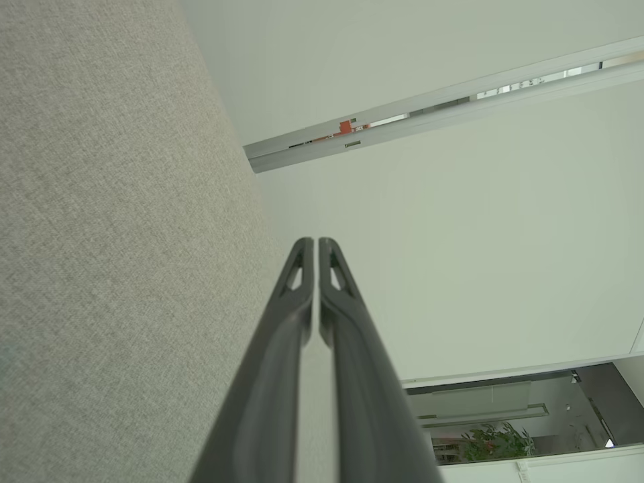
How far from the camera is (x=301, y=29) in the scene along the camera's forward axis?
0.60 metres

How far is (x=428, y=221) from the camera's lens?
0.84 meters

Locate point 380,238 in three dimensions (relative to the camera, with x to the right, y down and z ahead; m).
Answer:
(0.154, -0.009, 0.878)

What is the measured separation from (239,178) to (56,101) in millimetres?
218

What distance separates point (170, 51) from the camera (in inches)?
11.21

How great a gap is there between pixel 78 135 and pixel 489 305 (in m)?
1.08

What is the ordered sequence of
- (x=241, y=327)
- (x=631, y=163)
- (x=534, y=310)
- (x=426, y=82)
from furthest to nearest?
(x=534, y=310) → (x=631, y=163) → (x=426, y=82) → (x=241, y=327)

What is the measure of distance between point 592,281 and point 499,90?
64.2cm

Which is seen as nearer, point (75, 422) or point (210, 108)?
point (75, 422)

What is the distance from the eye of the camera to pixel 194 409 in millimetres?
229

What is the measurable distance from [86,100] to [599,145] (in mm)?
924

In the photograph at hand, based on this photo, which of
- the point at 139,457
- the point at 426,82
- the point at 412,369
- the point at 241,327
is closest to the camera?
the point at 139,457

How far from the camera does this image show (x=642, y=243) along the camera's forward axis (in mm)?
854

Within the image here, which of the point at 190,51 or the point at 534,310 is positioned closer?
the point at 190,51

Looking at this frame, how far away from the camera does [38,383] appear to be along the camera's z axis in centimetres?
13.8

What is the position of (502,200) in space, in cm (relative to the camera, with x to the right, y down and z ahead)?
(43.5, -9.9, 79.9)

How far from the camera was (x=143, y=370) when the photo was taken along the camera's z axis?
0.19m

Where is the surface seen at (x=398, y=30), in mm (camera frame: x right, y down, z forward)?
(143, -396, 598)

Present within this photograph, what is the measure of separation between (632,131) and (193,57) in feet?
2.88

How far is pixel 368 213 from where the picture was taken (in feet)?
2.74

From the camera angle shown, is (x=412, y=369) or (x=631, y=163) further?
(x=412, y=369)

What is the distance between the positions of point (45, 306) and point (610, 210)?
106.6 cm

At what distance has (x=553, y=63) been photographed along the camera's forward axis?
2.031 feet
